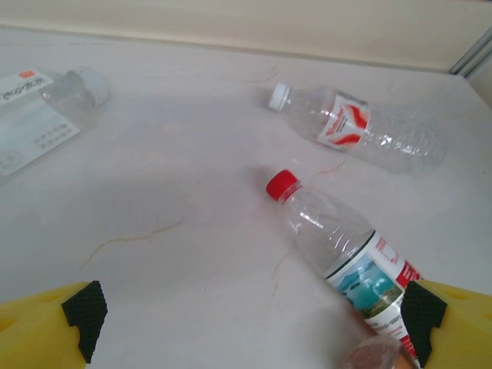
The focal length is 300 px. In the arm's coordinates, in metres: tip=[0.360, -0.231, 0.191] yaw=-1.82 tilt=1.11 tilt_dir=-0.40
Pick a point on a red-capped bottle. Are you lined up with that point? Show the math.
Red-capped bottle: at (346, 246)
Going straight down, the gripper lands at: (184, 361)
Offset right in the image ~ 0.124 m
Offset up in the image ~ 0.086 m
Image right, in the arm's axes = (cos(yaw), sin(yaw)) = (cos(-1.82), sin(-1.82)) = (-0.247, -0.969)
Image up, in the arm's axes = (-sin(yaw), cos(yaw)) = (0.969, -0.247)
Move = offset right * image right + offset up * image up = 0.124 * (-0.247, -0.969) + 0.086 * (0.969, -0.247) = (0.053, -0.141) m
Target = tip + move = (0.360, -0.231) + (0.053, -0.141) = (0.413, -0.372) m
Distance to move = sqrt(0.053**2 + (-0.141)**2) = 0.151 m
Lined up (within 0.02 m)? 0.151 >= 0.02, so no
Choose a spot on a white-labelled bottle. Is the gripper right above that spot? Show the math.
White-labelled bottle: at (46, 111)
Going straight down, the gripper lands at: (184, 361)
Offset right in the image ~ -0.173 m
Offset up in the image ~ 0.223 m
Image right, in the arm's axes = (cos(yaw), sin(yaw)) = (cos(-1.82), sin(-1.82)) = (-0.247, -0.969)
Image up, in the arm's axes = (-sin(yaw), cos(yaw)) = (0.969, -0.247)
Move = offset right * image right + offset up * image up = -0.173 * (-0.247, -0.969) + 0.223 * (0.969, -0.247) = (0.259, 0.113) m
Target = tip + move = (0.360, -0.231) + (0.259, 0.113) = (0.619, -0.118) m
Distance to move = sqrt(0.259**2 + 0.113**2) = 0.283 m
Lined up (within 0.02 m)? 0.283 >= 0.02, so no
